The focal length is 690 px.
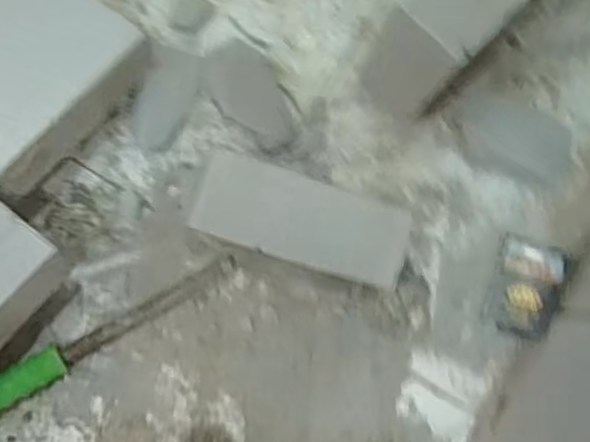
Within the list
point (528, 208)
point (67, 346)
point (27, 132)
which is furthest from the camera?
point (528, 208)

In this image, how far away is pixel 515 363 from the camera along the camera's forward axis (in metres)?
0.699

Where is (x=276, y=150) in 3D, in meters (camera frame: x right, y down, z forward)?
(-0.019, -0.073, 0.714)

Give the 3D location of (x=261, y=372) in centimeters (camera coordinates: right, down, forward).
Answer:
(-3.3, 15.2, 69.6)

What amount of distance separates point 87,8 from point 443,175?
388mm

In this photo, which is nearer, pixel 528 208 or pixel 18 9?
pixel 18 9

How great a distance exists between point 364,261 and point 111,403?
0.288 metres

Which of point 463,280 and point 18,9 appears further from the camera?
point 463,280

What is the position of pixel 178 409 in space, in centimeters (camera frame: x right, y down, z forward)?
(-11.7, 18.9, 69.3)

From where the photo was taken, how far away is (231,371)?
0.697 meters

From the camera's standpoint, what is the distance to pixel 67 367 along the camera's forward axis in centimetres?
66.2

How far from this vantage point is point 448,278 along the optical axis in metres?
0.718

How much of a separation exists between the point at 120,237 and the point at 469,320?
37.0 cm

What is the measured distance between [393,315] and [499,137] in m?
0.224

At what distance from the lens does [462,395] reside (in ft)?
2.326

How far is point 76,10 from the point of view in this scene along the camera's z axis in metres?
0.627

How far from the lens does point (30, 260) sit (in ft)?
1.823

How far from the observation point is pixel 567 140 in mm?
732

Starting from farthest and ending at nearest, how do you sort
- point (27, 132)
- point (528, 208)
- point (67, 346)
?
point (528, 208) > point (67, 346) > point (27, 132)

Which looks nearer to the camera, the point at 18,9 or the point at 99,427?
the point at 18,9

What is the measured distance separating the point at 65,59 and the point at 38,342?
0.909 ft

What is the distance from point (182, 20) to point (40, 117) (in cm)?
20.5

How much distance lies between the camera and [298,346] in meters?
0.697
